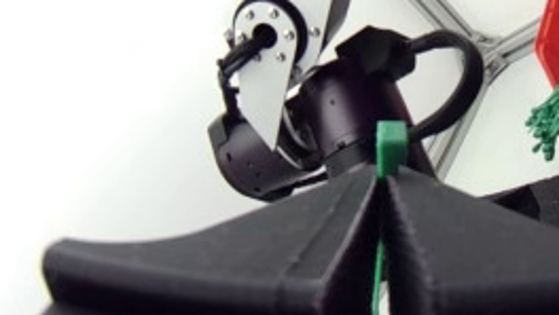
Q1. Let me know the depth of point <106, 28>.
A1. ~604 millimetres

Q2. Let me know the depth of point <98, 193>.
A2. ~563 millimetres

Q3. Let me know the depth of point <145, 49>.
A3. ~624 millimetres

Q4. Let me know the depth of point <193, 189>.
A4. ~615 millimetres

